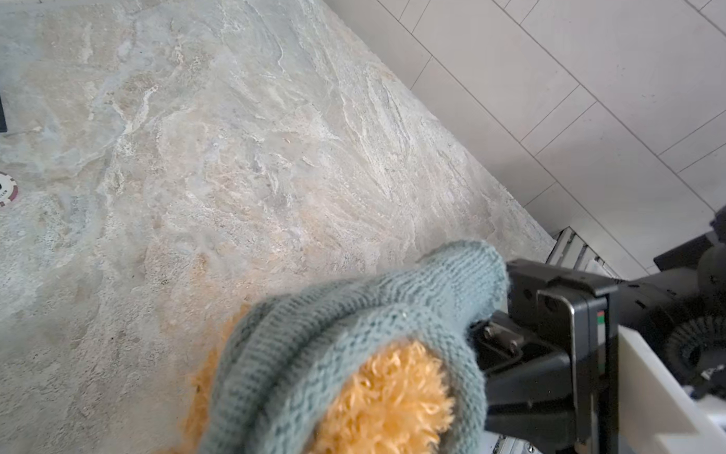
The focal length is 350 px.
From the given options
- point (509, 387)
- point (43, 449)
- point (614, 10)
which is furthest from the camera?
point (614, 10)

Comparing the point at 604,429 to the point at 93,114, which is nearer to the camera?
the point at 604,429

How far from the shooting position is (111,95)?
40.9 centimetres

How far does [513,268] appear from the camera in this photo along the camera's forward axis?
21.4cm

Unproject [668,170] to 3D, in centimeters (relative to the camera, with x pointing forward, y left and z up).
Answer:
(63.5, -47.9, 7.8)

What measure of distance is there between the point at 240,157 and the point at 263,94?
5.20 inches

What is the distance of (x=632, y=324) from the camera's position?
197 mm

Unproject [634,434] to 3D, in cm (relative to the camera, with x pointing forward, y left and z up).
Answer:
(16.3, -12.0, -8.7)

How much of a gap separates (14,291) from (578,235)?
86.3 centimetres

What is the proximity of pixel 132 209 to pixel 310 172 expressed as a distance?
9.17 inches

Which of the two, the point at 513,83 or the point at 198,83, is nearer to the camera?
the point at 198,83

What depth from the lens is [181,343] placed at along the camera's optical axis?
302mm

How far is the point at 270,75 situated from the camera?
0.569 m

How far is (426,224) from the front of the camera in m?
0.557

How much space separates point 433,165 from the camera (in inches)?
25.51

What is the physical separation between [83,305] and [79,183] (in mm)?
128

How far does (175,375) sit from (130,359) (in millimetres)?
41

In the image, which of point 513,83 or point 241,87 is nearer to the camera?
point 241,87

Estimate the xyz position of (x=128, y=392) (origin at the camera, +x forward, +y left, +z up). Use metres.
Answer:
(0.262, 0.199, -0.131)

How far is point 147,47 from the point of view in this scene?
0.477 metres

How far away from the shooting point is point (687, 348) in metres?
0.193

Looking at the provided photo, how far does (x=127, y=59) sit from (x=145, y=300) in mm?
323

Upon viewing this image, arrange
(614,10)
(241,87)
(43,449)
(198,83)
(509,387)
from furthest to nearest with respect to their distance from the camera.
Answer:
(614,10), (241,87), (198,83), (43,449), (509,387)
